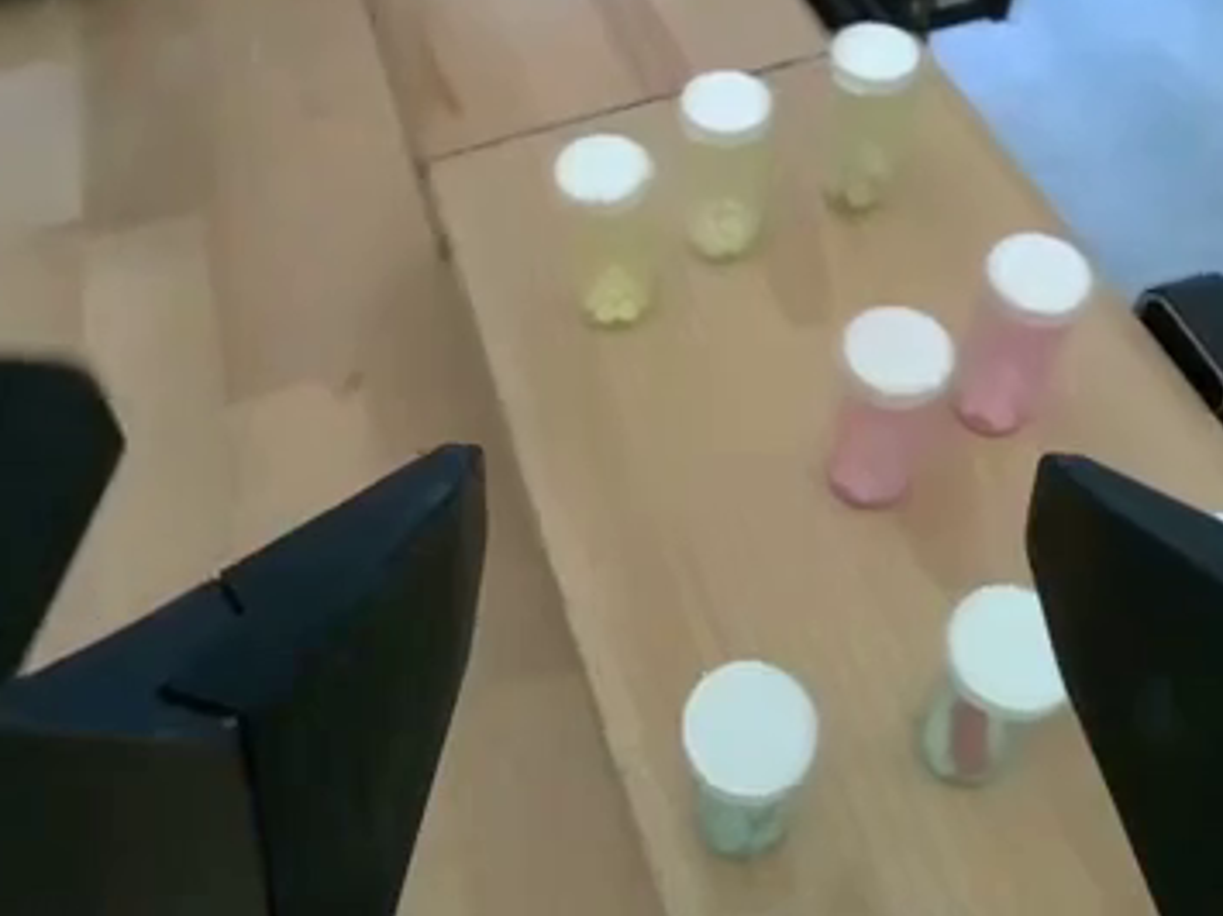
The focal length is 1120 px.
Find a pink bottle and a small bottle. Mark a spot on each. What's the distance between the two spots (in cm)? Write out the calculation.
Pink bottle: pixel (1038, 290), depth ≈ 28.1 cm
Small bottle: pixel (900, 356), depth ≈ 26.9 cm
Difference across the image ≈ 4.1 cm
Depth difference = 28.1 − 26.9 = 1.2 cm
Straight-line distance = √(difference across the image² + depth difference²) = √(4.1² + 1.2²) = 4.3 cm
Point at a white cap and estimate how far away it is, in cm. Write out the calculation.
Location: (745, 714)
Opposite edges: (749, 662), (749, 804)
Apparent size = 804 − 662 = 142 px
True size ≈ 2.6 cm
Depth = focal length × true size / apparent size = 1120 × 2.6 / 142 = 20.5 cm
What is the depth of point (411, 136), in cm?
48.0
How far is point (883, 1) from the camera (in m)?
0.765
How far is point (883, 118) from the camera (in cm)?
34.7
